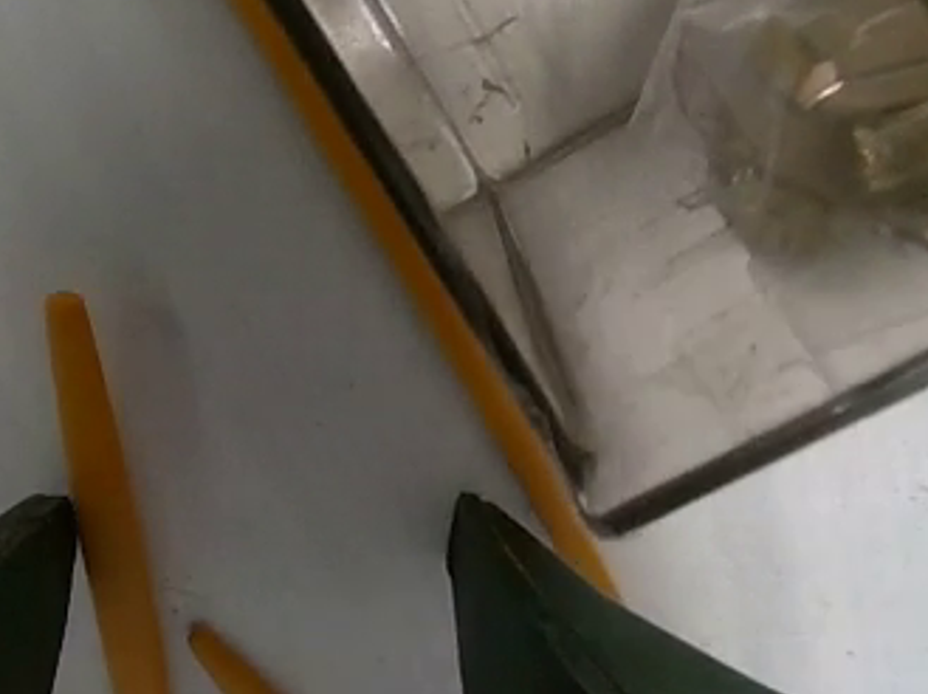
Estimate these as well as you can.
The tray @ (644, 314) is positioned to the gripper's right.
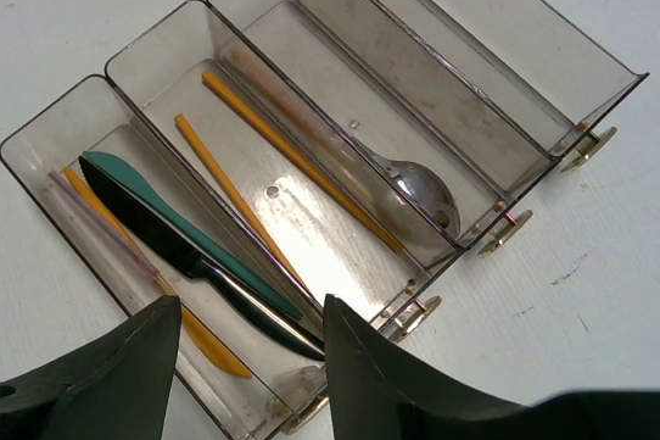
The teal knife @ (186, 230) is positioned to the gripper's left.
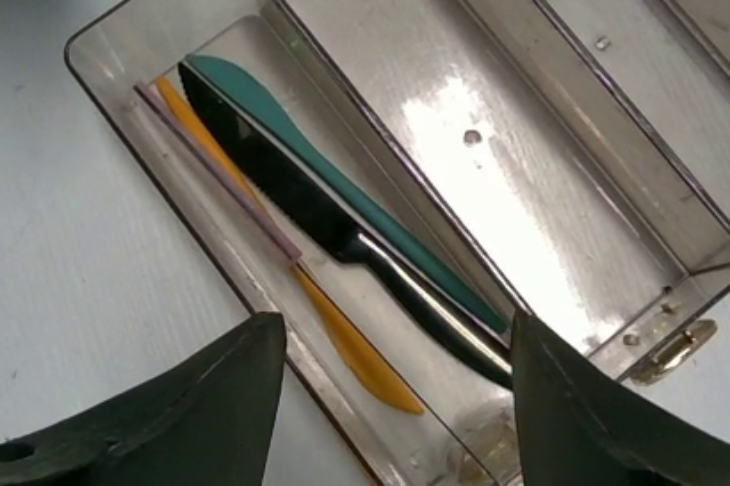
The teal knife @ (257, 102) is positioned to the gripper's left.
